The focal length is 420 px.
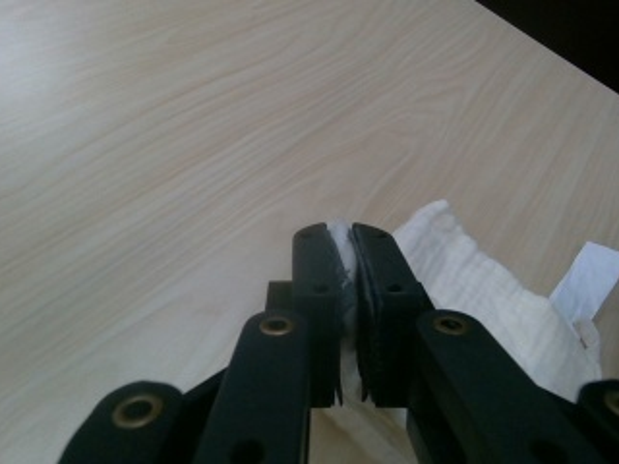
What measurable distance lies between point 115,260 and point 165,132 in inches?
3.80

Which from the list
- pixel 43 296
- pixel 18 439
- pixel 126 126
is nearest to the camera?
pixel 18 439

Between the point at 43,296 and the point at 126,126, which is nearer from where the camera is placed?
the point at 43,296

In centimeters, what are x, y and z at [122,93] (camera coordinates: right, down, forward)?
(-12.4, -9.2, 27.6)

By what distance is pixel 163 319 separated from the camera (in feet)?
0.669

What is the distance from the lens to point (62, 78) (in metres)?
0.269

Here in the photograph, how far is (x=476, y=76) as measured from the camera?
42.0 centimetres

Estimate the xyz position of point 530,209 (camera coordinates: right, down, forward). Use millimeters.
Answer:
(173, -17, 330)

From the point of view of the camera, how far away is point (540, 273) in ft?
0.969

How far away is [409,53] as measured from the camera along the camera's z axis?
408 millimetres

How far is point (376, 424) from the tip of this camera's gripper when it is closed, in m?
0.129

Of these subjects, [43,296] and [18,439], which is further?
[43,296]

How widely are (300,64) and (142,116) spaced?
14.4 centimetres

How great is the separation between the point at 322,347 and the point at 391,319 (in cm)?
1.3

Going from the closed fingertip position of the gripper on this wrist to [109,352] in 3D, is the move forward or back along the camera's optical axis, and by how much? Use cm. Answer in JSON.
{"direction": "forward", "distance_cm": 7.5}

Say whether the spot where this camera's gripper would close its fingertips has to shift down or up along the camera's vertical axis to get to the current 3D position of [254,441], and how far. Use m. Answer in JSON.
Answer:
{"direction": "down", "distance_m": 0.017}

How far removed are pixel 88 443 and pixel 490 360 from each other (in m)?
0.055

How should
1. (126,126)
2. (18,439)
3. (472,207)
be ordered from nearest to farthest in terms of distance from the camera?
(18,439), (126,126), (472,207)

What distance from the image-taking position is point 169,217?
23.5 centimetres

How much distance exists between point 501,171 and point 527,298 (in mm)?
128

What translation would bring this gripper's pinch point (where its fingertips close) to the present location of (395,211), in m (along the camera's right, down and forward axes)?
(0.052, -0.021, 0.174)

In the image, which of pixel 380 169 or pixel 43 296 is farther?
pixel 380 169

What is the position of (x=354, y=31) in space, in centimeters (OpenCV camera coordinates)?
(4.3, -19.2, 40.2)

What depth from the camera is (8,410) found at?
16.7cm

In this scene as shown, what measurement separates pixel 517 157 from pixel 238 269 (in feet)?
0.884

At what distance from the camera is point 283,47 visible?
356 millimetres

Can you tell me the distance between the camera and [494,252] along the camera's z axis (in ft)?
0.964
